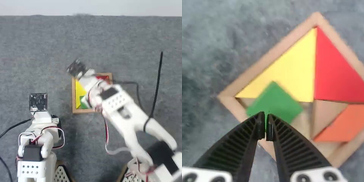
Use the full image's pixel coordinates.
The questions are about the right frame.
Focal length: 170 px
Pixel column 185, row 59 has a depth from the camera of 15.2 centimeters.
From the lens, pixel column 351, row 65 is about 16.4 centimeters away.
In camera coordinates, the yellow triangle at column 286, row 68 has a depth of 15.6 centimeters.
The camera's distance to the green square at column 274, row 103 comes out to 15.2 centimeters.
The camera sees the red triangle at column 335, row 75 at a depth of 16.2 centimeters.
